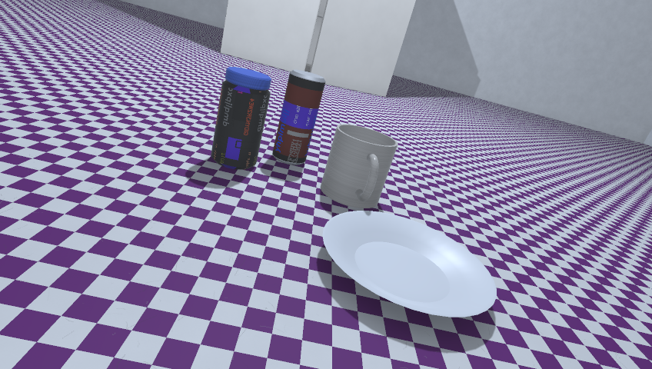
camera depth of the can at <297, 117> (mm): 561
camera depth of the mug at <356, 164> (mm): 487
camera depth of point <261, 118> (mm): 506
camera depth of the plate at <409, 264> (mm): 402
camera depth of point <59, 77> (mm): 701
